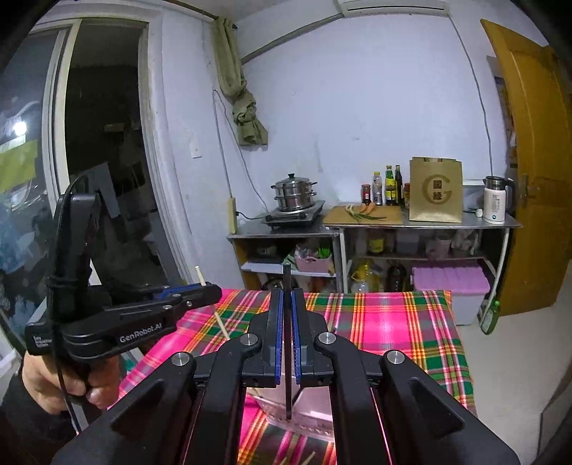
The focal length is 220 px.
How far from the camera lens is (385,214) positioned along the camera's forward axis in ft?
3.69

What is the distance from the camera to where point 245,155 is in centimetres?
160.6

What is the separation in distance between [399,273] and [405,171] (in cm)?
71.3

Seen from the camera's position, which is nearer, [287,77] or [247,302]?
[247,302]

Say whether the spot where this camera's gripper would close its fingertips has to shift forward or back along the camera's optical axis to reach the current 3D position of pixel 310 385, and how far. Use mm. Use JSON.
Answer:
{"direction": "back", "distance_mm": 65}

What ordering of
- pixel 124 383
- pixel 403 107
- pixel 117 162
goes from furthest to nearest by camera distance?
pixel 117 162
pixel 403 107
pixel 124 383

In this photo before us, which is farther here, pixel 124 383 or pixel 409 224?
pixel 409 224

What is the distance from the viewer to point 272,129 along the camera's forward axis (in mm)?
1526

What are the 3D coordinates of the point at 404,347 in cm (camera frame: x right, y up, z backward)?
(26.0, -23.3, -38.5)

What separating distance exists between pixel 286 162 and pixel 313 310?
4.184ft

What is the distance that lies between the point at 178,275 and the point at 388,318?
5.990 ft

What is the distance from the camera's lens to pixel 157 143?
1.00m

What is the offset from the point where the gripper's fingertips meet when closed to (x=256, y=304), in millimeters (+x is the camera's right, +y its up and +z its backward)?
(-85, -161, -519)

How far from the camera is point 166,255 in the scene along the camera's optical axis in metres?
1.82

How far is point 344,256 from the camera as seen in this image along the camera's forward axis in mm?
1211

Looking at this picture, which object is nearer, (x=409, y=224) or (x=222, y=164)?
(x=409, y=224)

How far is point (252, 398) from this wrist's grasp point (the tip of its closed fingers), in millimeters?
355

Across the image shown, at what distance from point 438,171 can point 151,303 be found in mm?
1120

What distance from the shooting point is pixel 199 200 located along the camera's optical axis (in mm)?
1220

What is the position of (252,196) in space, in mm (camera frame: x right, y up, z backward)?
(-241, 333, -1656)

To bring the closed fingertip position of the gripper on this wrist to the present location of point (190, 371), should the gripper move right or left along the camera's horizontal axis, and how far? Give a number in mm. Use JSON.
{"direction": "left", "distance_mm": 32}

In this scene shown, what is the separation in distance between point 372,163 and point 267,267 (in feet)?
3.29

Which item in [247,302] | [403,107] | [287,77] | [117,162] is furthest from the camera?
[117,162]

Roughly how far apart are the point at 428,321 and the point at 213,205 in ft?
4.13

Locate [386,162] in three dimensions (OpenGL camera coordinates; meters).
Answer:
(0.681, 0.518, -1.289)

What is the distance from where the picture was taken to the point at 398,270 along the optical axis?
1.42 metres

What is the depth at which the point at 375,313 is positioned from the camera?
0.52 meters
